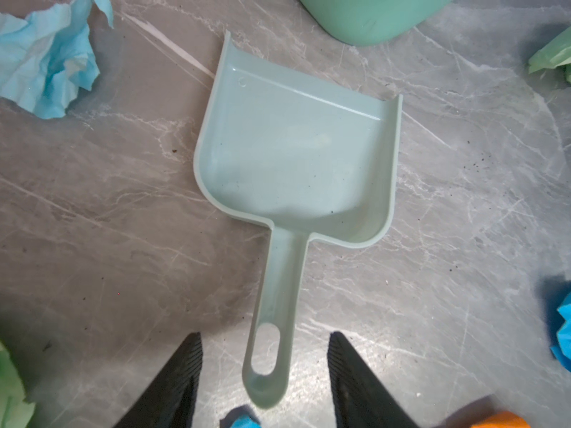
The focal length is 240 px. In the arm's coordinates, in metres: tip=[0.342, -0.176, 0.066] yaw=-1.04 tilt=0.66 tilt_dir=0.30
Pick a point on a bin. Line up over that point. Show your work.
Bin: at (369, 19)
Spot straight below the gripper: (248, 315)
Gap right in the picture ~ 0.074 m
Gap up in the picture ~ 0.173 m
Picture right, in the arm's axes = (cos(yaw), sin(yaw)) = (cos(-1.04), sin(-1.04)) = (0.506, -0.862)
Picture up, in the arm's axes = (-sin(yaw), cos(yaw)) = (0.862, 0.506)
Move = gap right * picture right + gap up * picture up = 0.074 * (0.506, -0.862) + 0.173 * (0.862, 0.506) = (0.187, 0.024) m
New position = tip + move = (0.342, -0.176) + (0.187, 0.024) = (0.529, -0.152) m
Distance to move = sqrt(0.187**2 + 0.024**2) = 0.189 m
Already lined up (within 0.02 m)? 0.189 >= 0.02, so no
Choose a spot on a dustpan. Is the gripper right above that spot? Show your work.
Dustpan: at (296, 148)
Spot straight below the gripper: (248, 315)
Gap right in the picture ~ 0.033 m
Gap up in the picture ~ 0.101 m
Picture right, in the arm's axes = (cos(yaw), sin(yaw)) = (cos(-1.04), sin(-1.04)) = (0.506, -0.862)
Picture up, in the arm's axes = (-sin(yaw), cos(yaw)) = (0.862, 0.506)
Move = gap right * picture right + gap up * picture up = 0.033 * (0.506, -0.862) + 0.101 * (0.862, 0.506) = (0.104, 0.023) m
New position = tip + move = (0.342, -0.176) + (0.104, 0.023) = (0.446, -0.153) m
Distance to move = sqrt(0.104**2 + 0.023**2) = 0.107 m
Lined up (within 0.02 m)? 0.107 >= 0.02, so no
